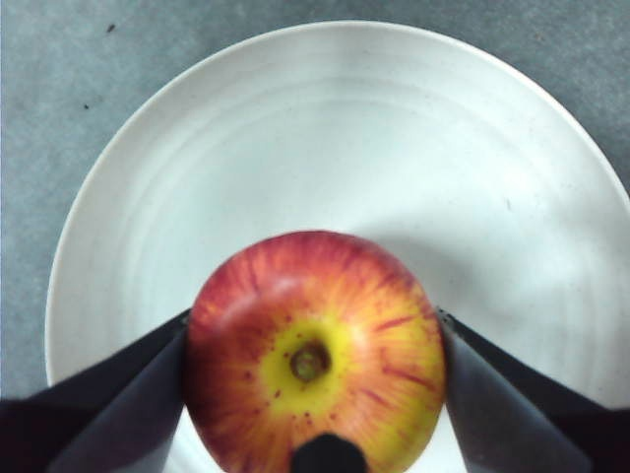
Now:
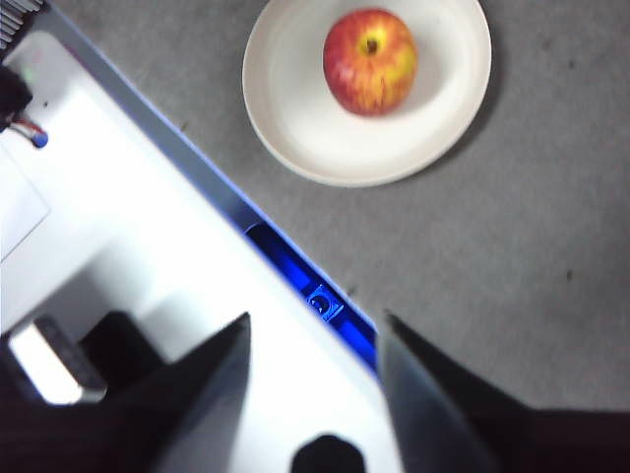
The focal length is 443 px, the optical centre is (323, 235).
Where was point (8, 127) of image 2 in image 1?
out of view
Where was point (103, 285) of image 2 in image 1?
out of view
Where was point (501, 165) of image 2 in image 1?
out of view
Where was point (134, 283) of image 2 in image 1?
out of view
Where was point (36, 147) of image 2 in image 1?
out of view
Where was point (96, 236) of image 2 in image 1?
out of view
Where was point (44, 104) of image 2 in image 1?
out of view
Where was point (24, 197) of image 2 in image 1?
out of view
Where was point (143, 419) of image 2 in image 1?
on the gripper
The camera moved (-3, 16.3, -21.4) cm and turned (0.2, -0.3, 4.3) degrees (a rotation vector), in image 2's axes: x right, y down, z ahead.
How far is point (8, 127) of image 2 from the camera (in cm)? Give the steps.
In image 1: out of view, so can't triangulate
Estimated depth ≈ 45.0 cm
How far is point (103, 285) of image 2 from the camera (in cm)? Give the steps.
In image 1: out of view, so can't triangulate
Estimated depth ≈ 40.9 cm
